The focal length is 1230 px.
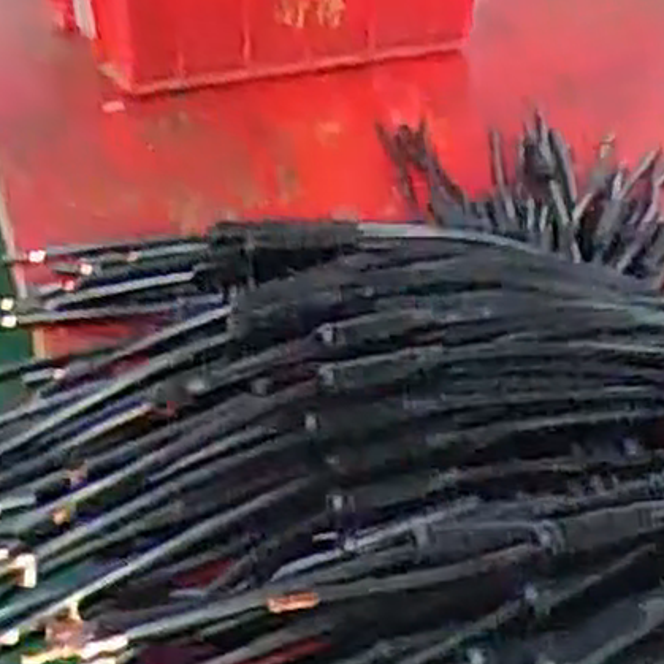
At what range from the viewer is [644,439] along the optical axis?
27.02 inches

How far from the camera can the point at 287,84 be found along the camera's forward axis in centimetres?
123.7

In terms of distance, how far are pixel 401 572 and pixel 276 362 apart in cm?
18.4

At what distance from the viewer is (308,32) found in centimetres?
122.2

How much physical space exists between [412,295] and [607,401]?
0.140 m

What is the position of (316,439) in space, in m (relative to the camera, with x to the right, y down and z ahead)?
(-0.008, 0.056, 0.639)

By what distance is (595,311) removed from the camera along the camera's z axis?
74.8cm

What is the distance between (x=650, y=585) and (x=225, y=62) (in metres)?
0.820

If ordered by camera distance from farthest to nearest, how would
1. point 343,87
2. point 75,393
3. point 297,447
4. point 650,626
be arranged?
point 343,87 > point 75,393 > point 297,447 > point 650,626

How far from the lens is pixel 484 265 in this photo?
0.823 metres

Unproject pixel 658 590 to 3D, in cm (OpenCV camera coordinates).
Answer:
(14.8, 11.7, 54.9)

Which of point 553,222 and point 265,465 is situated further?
point 553,222

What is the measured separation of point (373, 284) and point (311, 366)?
0.117 meters

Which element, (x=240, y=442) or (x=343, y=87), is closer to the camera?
(x=240, y=442)

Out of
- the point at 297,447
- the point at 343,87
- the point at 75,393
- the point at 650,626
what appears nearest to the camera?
the point at 650,626

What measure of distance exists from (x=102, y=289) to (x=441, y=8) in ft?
1.898

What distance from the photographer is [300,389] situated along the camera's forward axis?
666mm

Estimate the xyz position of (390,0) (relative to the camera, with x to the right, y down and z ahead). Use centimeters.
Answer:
(5.9, -33.1, 123.5)

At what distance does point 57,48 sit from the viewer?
131.7 cm

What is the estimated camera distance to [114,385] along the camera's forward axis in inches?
29.69

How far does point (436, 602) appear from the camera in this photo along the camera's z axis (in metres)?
0.546

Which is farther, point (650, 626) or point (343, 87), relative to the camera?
point (343, 87)

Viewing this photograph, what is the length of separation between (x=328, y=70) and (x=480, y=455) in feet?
2.195
